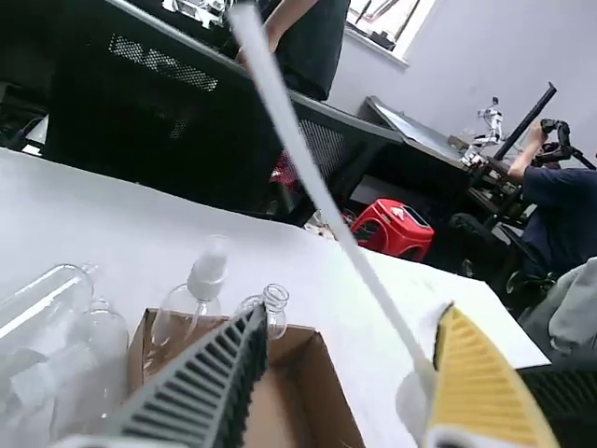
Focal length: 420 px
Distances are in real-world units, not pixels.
Prompt: What's the spatial distance between point (569, 408) and point (314, 375)? Answer in a sentence.
Response: As the crow flies, point (569, 408) to point (314, 375) is 24.5 centimeters.

Prompt: Of point (312, 421) and point (569, 408), which is a longer way from the camera? Answer in a sentence.
Response: Of point (312, 421) and point (569, 408), the one farther from the camera is point (312, 421).

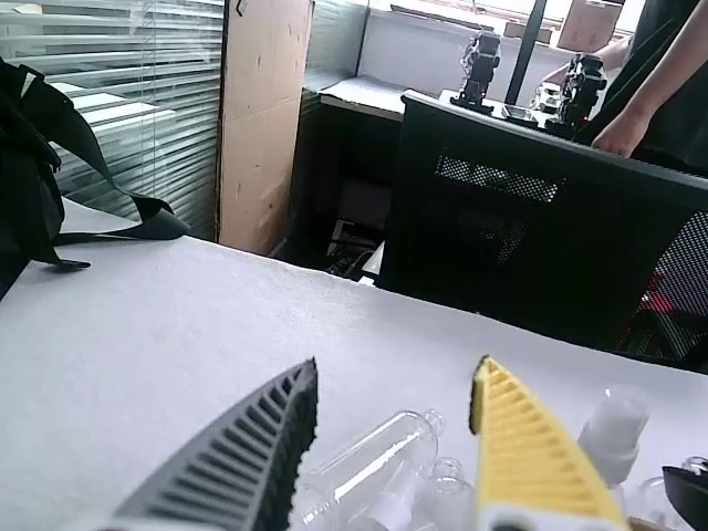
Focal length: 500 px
Prompt: What's the spatial distance between point (167, 438) and point (690, 447)? Answer in a sentence.
Response: As the crow flies, point (167, 438) to point (690, 447) is 41.1 centimeters.

Prompt: Of point (690, 447) and point (167, 438), which is a longer way from the camera? Answer in a sentence.
Response: Of point (690, 447) and point (167, 438), the one farther from the camera is point (690, 447).

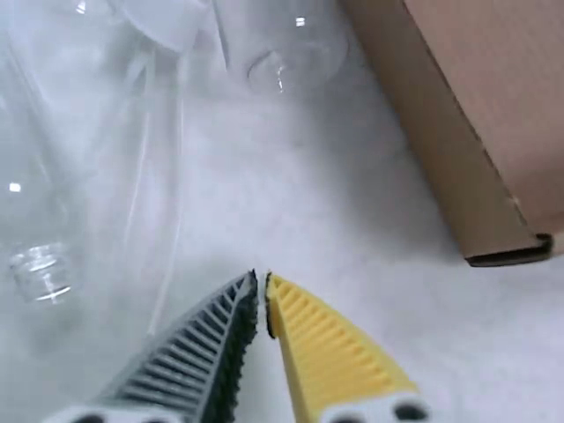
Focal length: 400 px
Prompt: What's the spatial distance between point (490, 287) and point (545, 296)? Answer in a sentence.
Response: As the crow flies, point (490, 287) to point (545, 296) is 1.9 centimeters.

